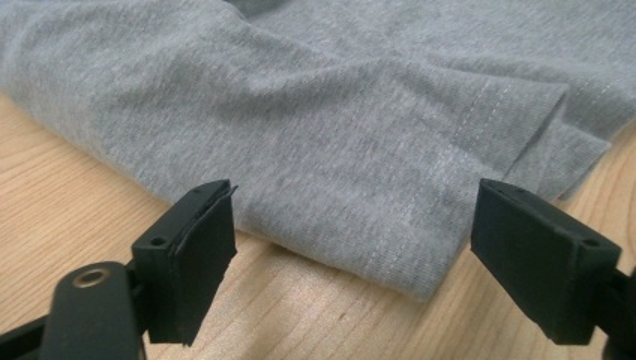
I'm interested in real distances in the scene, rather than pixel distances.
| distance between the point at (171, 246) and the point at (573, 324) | 0.082m |
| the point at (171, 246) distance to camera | 0.063m |
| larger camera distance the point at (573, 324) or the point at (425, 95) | The point at (425, 95) |
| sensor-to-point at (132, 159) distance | 0.119m |
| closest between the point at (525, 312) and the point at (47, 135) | The point at (525, 312) |
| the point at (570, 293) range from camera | 0.063m |
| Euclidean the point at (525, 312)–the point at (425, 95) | 0.082m |
